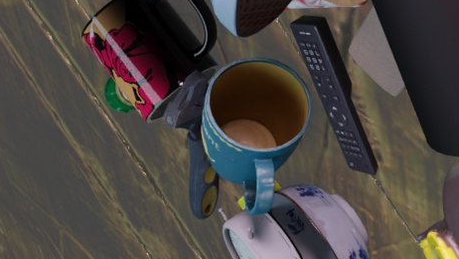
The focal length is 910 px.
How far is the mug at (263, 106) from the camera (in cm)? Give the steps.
Edge pixels: (255, 58), (255, 214)
True span across the view ≈ 12.8 cm
Span in the image = 214 - 58 = 156 px
Depth = focal length · true span / span in the image = 910 · 12.8 / 156 = 74.7 cm
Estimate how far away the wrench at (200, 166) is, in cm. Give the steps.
Edge pixels: (191, 73), (200, 219)
True span across the view ≈ 14.1 cm
Span in the image = √((200 - 191)² + (219 - 73)²) = 146 px
Depth = focal length · true span / span in the image = 910 · 14.1 / 146 = 87.9 cm
